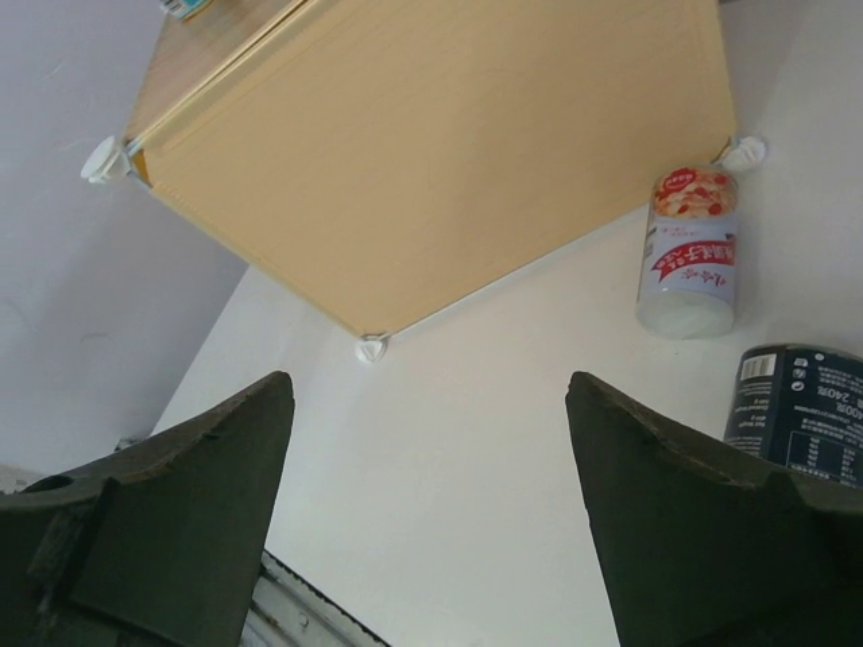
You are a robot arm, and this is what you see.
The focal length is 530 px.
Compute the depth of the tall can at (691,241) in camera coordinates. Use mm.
Maybe 375 mm.

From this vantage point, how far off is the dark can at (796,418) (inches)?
The dark can at (796,418) sits about 11.1 in away.

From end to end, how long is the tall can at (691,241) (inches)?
5.2 in, roughly.

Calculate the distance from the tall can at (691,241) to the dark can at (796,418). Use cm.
Around 14.4 cm, point to point.

